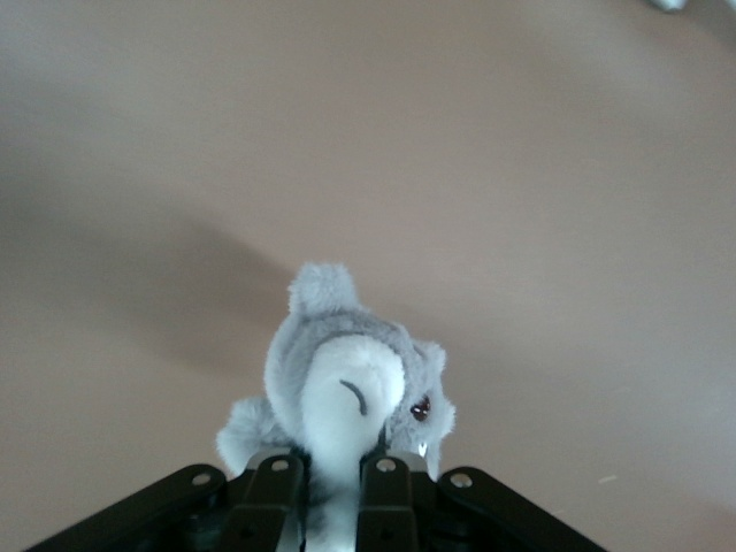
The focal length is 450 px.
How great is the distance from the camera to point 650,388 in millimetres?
385

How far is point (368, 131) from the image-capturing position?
0.298 metres

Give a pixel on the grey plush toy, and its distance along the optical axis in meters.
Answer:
(345, 392), 0.134 meters

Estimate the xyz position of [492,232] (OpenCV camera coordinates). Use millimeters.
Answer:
(89, -35, 329)

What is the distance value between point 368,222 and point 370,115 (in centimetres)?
7.1

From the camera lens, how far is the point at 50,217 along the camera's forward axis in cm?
26.6

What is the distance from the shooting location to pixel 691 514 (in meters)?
0.423

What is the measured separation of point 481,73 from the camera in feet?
1.007

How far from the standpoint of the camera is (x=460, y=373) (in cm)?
34.3

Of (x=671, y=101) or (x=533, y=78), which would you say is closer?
(x=533, y=78)

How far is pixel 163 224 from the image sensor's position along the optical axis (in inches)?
11.04

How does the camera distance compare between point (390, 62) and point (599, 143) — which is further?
point (599, 143)

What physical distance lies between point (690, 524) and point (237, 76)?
551mm

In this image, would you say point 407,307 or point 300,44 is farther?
point 407,307

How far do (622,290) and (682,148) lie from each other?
0.120m

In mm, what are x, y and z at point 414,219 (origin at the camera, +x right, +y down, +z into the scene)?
(30, -44, 315)

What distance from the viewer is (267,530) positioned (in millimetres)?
88

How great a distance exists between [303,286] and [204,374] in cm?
16.5
